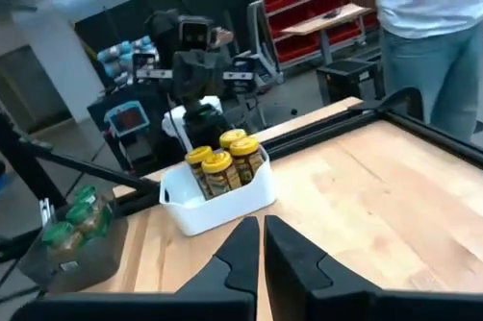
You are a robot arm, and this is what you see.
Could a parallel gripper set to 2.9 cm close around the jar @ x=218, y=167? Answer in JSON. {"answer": false}
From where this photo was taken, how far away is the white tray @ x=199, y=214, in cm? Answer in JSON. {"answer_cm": 51.8}
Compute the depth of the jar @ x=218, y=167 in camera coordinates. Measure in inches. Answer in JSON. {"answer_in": 19.3}
